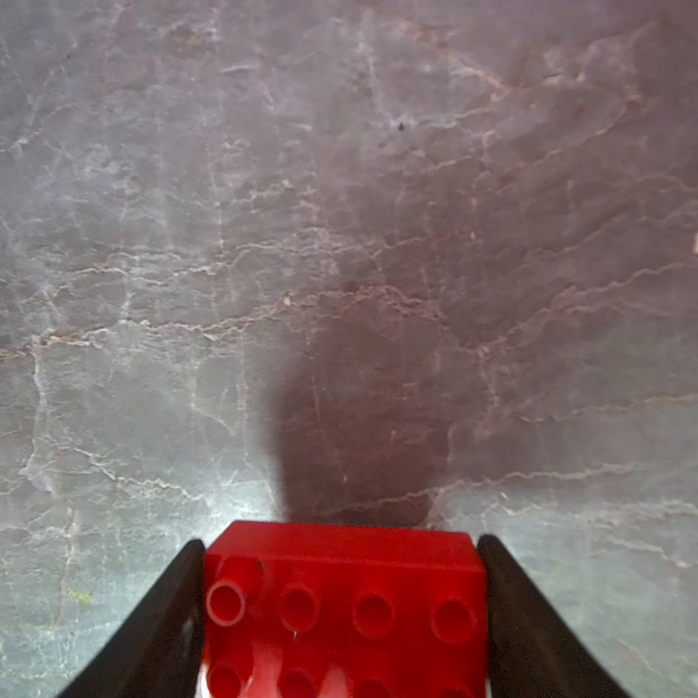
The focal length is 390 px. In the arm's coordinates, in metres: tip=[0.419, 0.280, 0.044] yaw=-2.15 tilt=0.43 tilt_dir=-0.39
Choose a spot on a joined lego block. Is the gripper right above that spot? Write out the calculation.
Joined lego block: at (340, 612)
Where the gripper would land: (345, 564)
Offset right in the picture: about 0.000 m
Offset up in the picture: about -0.001 m
Picture right, in the arm's axes = (cos(yaw), sin(yaw)) = (cos(-2.15), sin(-2.15)) = (-0.547, -0.837)
Picture up, in the arm's axes = (-sin(yaw), cos(yaw)) = (0.837, -0.547)
Move = offset right * picture right + offset up * picture up = 0.000 * (-0.547, -0.837) + (-0.001) * (0.837, -0.547) = (-0.001, 0.001) m
Target = tip + move = (0.419, 0.280) + (-0.001, 0.001) = (0.418, 0.281) m
Distance to move = sqrt((-0.001)^2 + 0.001^2) = 0.001 m
Lined up (within 0.02 m)? 0.001 < 0.02, so yes
